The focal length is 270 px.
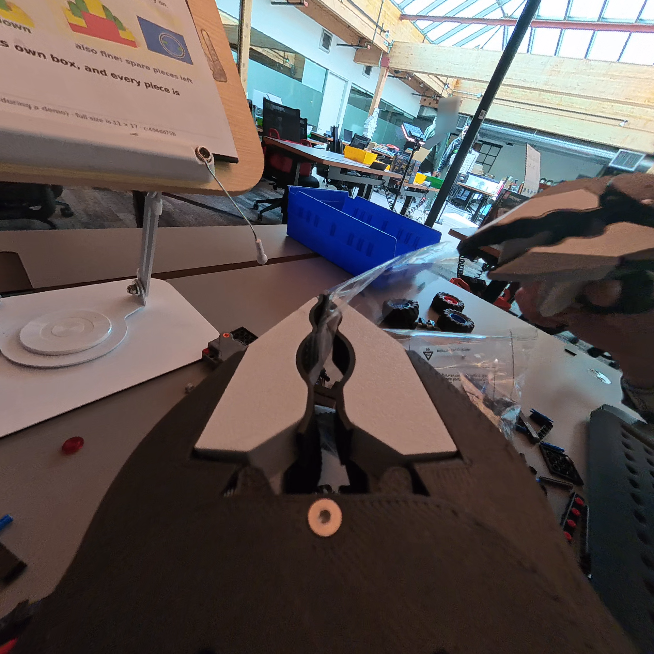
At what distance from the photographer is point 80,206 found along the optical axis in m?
2.067

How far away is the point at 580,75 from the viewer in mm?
4980

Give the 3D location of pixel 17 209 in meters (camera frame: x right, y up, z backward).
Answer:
(-1.081, 0.409, -0.958)

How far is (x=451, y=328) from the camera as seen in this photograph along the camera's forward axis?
44.7cm

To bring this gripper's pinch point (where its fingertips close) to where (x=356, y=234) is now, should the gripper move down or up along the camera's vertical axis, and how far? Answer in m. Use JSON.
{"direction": "up", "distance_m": 0.157}

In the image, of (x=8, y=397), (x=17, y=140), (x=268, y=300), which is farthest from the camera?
(x=268, y=300)

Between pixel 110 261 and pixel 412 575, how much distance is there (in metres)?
0.466

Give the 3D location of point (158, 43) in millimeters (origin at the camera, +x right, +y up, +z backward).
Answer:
(-122, 205, -199)

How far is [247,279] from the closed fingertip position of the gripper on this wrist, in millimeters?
310

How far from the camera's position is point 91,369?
0.233 m

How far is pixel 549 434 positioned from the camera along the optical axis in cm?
32.2

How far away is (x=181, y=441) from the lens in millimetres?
66

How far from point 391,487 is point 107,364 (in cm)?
27.6

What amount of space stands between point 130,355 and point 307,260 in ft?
1.212

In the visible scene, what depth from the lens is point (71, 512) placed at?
0.161 meters

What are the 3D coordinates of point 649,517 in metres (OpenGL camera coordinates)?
(0.279, -0.165, -0.237)

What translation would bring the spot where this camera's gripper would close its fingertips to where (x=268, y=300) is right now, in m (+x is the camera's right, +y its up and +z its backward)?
(-0.085, 0.022, -0.245)

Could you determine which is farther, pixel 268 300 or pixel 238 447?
pixel 268 300

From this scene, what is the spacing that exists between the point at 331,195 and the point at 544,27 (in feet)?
23.447

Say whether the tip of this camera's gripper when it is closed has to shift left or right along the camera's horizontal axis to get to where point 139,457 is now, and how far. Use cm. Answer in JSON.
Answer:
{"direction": "left", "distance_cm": 4.3}

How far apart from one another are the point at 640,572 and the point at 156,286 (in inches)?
20.48

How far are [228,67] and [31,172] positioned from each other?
0.649ft

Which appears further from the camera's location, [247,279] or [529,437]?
[247,279]

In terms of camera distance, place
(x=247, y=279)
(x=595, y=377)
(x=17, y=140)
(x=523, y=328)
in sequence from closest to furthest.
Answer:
(x=17, y=140)
(x=247, y=279)
(x=595, y=377)
(x=523, y=328)

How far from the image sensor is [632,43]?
4.670 meters

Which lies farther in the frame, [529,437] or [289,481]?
[529,437]

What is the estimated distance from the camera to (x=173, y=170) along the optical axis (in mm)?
192
